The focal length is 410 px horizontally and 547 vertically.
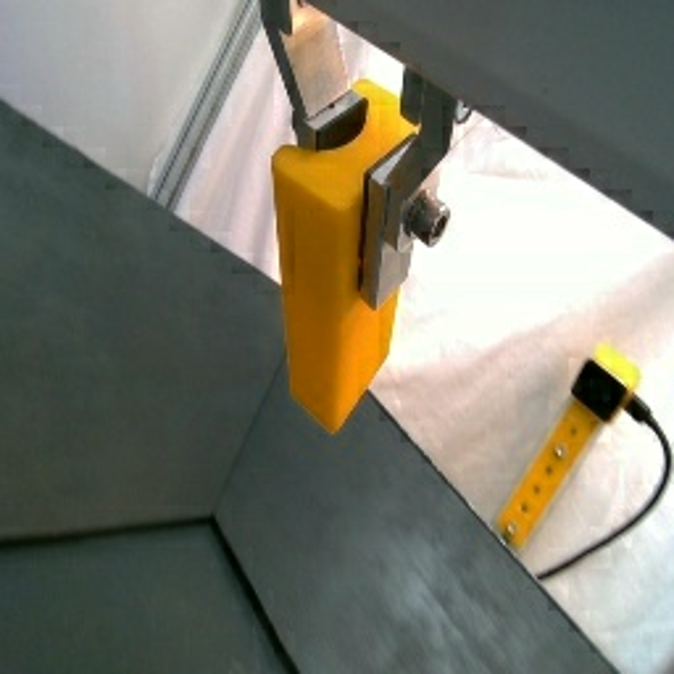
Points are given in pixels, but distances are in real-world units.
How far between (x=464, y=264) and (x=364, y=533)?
289 millimetres

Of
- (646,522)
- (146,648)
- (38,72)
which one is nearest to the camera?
(146,648)

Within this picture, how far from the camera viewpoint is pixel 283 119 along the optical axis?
76.3 centimetres

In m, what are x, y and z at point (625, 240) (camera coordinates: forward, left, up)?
(0.444, -0.323, 0.081)

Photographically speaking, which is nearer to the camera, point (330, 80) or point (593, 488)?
point (330, 80)

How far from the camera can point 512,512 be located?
44.2cm

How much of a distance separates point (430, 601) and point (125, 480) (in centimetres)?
26.4

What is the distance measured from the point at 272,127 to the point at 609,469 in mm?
663

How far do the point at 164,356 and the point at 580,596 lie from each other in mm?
462

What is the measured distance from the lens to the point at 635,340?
0.427 m

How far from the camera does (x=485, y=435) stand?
0.495m

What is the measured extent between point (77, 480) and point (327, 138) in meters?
0.263

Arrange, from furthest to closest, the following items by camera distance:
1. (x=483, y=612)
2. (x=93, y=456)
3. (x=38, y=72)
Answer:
(x=38, y=72), (x=483, y=612), (x=93, y=456)

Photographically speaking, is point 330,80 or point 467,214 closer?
point 330,80

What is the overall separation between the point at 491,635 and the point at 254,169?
0.674m

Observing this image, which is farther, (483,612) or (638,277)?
(638,277)

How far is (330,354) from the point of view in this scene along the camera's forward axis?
0.161 metres

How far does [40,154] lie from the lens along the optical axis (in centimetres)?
28.3

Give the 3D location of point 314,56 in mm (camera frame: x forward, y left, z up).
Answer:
(117, 4, 61)

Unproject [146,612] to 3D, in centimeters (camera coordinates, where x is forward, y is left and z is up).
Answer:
(28.3, 12.7, -14.2)

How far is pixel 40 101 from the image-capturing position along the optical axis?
669mm

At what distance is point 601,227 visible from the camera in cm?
45.8

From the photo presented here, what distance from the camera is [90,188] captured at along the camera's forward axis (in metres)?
0.313
